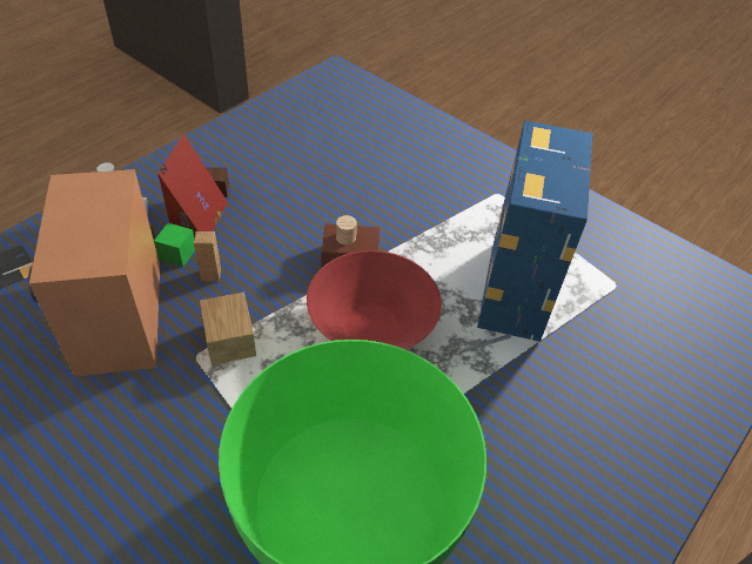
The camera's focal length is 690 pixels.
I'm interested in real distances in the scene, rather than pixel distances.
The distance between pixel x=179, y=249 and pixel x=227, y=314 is 12.2 cm.
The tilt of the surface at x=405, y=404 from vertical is 15°.
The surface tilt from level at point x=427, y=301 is 49°.
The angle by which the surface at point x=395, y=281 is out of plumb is 43°.
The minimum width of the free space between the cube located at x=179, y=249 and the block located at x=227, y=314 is 9.0 cm.
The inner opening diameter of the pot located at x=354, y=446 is 20.3 cm.
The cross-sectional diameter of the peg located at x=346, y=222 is 2.3 cm.
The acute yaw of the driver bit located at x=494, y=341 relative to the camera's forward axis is 65°.
